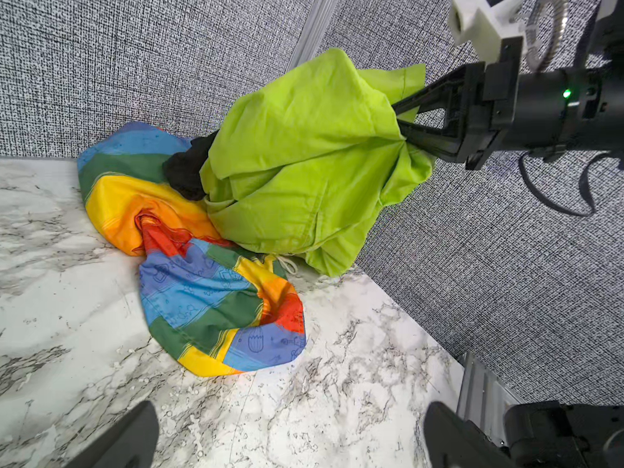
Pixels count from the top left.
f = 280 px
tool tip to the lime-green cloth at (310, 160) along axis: 255 millimeters
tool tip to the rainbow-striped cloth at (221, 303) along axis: 269 millimeters
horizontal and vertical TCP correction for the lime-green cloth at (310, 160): right by 26 millimeters; up by 38 millimeters
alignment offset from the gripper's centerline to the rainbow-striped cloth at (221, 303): left by 93 millimeters; down by 147 millimeters
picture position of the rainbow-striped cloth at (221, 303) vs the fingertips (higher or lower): higher
